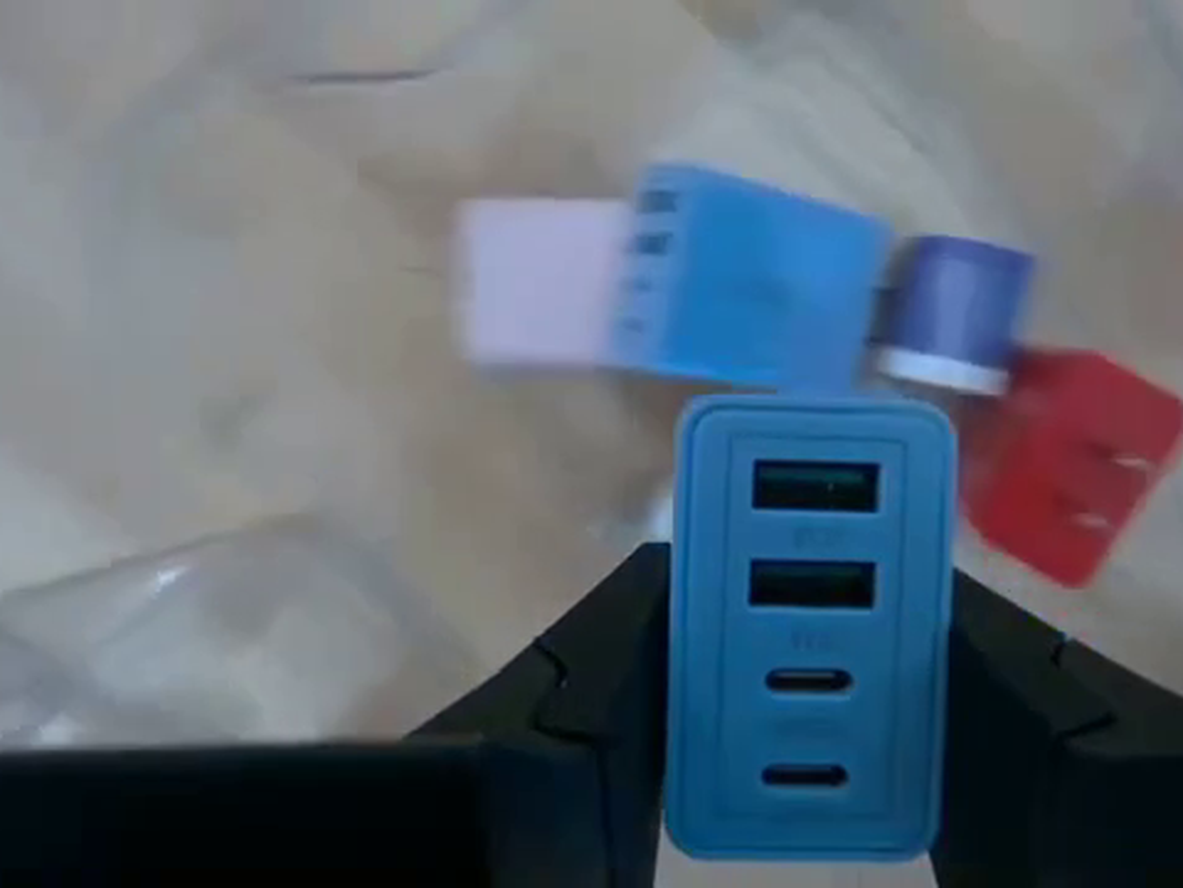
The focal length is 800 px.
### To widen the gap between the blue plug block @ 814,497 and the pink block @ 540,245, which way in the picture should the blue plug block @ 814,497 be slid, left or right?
Right.

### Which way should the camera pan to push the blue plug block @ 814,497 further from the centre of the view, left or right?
Left.

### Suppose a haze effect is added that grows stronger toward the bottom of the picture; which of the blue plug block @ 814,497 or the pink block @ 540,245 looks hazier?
The blue plug block.

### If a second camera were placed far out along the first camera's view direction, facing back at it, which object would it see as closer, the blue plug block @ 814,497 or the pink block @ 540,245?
The pink block.

